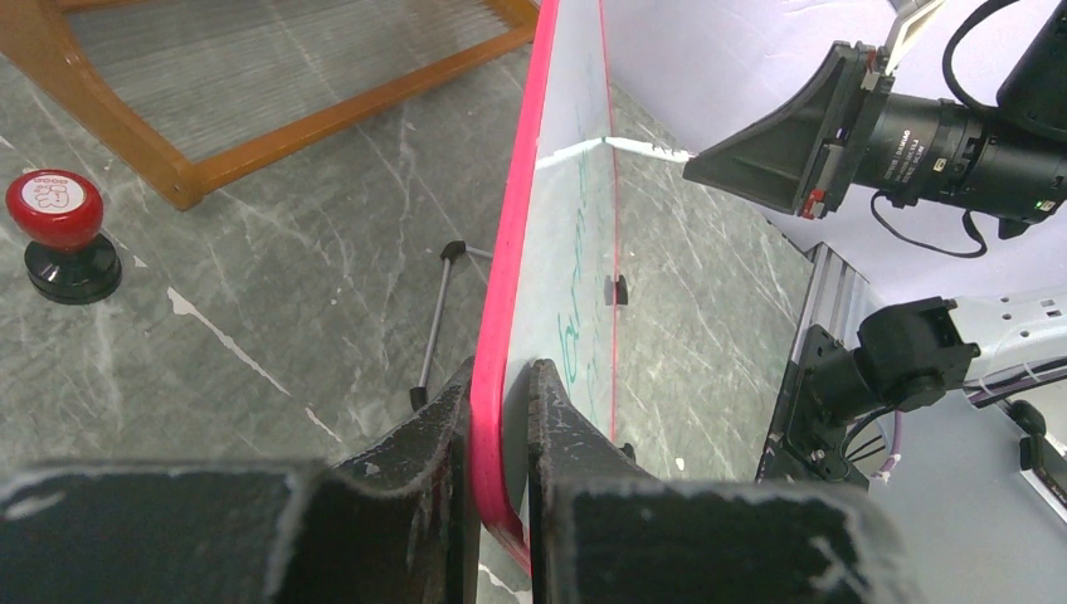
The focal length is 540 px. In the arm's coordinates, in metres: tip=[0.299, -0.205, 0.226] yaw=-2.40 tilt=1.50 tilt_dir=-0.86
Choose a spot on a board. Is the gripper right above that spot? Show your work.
Board: pixel (546, 176)
Going straight down, the gripper lands at: (509, 369)
Gap right in the image ≈ 0.000 m
Gap up in the image ≈ 0.056 m
Image right, in the arm's axes = (cos(yaw), sin(yaw)) = (cos(-2.40), sin(-2.40)) = (-0.737, -0.675)
Image up, in the arm's axes = (-sin(yaw), cos(yaw)) = (0.675, -0.737)
Move = gap right × image right + gap up × image up = 0.000 × (-0.737, -0.675) + 0.056 × (0.675, -0.737) = (0.038, -0.041) m
New position = tip + move = (0.299, -0.205) + (0.038, -0.041) = (0.337, -0.246) m
Length of the move = √(0.038² + (-0.041)²) = 0.056 m
Lined up (within 0.02 m)? 0.056 ≥ 0.02, so no
